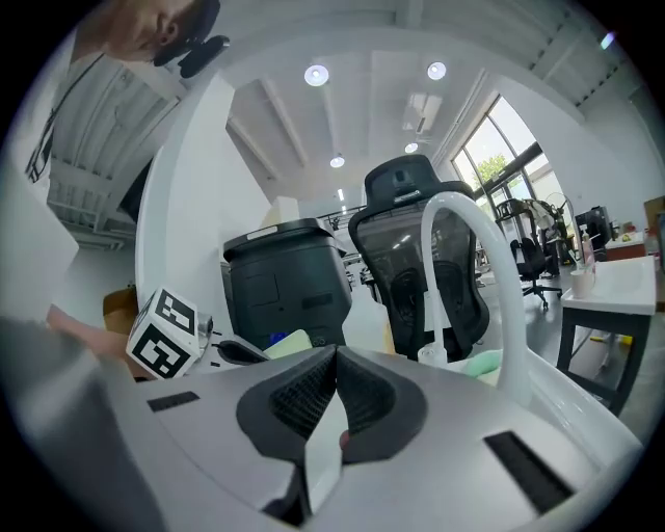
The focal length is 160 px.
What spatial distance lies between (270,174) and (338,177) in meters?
2.899

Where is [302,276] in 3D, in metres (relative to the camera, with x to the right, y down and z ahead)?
(-0.131, 0.032, 0.618)

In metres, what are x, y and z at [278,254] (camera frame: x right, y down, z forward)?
(-0.232, -0.061, 0.622)

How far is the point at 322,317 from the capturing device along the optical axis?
0.603m

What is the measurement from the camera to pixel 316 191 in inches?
263.21

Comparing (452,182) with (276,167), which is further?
(276,167)

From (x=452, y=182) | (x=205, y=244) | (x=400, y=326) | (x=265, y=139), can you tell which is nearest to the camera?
(x=452, y=182)

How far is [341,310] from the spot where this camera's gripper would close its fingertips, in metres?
0.528

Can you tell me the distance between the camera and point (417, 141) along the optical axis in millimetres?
4700

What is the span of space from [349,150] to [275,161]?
9.554ft

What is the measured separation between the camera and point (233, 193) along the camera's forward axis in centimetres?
207.4

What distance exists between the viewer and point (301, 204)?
21.189 ft

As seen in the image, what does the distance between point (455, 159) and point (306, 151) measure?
5875mm

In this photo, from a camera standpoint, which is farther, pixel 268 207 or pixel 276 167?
pixel 276 167

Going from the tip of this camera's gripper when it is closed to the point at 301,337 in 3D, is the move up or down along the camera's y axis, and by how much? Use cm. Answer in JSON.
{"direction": "down", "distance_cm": 8.8}

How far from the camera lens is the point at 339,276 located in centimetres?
66.7

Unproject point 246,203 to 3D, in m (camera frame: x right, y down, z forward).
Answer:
(-1.556, -1.153, 2.425)

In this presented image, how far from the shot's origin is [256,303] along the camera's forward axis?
618 millimetres

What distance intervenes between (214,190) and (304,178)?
6613 mm

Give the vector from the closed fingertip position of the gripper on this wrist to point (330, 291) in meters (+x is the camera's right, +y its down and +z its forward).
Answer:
(-0.012, 0.038, 0.519)

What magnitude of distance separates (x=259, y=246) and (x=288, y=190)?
22.997 ft

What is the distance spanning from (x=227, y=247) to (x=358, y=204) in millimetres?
7073

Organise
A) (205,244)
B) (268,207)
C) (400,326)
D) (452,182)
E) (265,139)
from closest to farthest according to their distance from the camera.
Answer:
1. (452,182)
2. (205,244)
3. (400,326)
4. (268,207)
5. (265,139)

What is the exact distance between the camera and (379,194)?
582 mm

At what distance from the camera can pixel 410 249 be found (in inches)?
23.26

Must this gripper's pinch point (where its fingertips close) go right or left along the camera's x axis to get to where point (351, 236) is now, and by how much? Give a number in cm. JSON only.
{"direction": "right", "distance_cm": 7.6}
